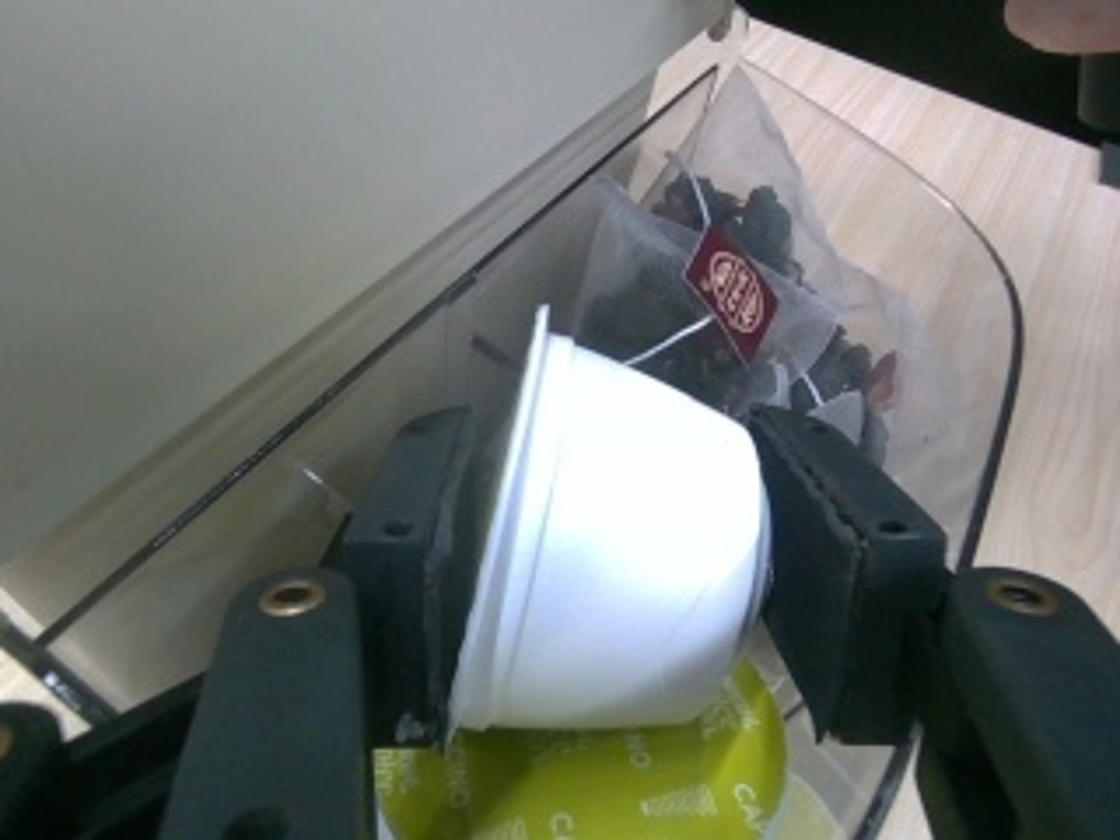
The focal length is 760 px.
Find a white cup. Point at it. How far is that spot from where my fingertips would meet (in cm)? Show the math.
Where the fingertips would meet: at (604, 470), depth ≈ 11.4 cm
White cup: at (624, 568), depth ≈ 7.5 cm
Forward = object depth - fingertip depth = 7.5 - 11.4 = -3.9 cm
Right of the fingertips ≈ -0.1 cm
Down from the fingertips ≈ 0.7 cm
Total distance = √(forward² + right² + down²) = √((-3.9)² + (-0.1)² + 0.7²) = 4.0 cm
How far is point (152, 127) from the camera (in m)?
0.063
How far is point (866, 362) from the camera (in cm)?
16.0
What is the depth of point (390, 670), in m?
0.072
